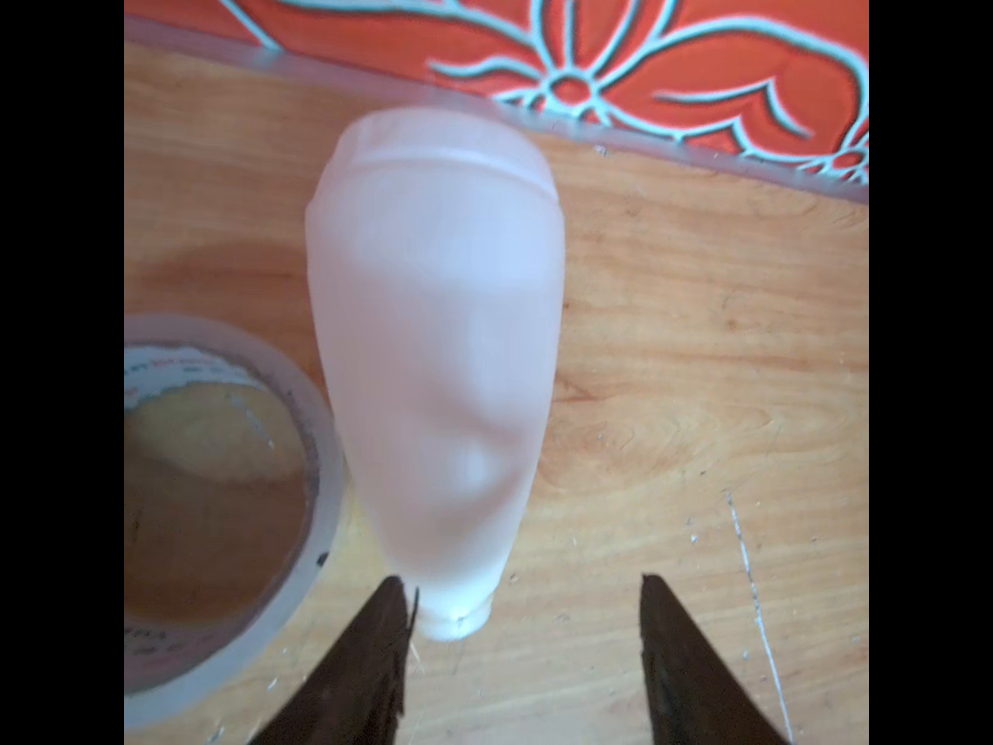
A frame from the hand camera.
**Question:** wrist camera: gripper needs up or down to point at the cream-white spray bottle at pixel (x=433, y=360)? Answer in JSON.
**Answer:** {"estimate": "up"}

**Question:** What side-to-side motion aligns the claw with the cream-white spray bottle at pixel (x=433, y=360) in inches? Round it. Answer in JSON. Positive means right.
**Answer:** {"right_in": -1}

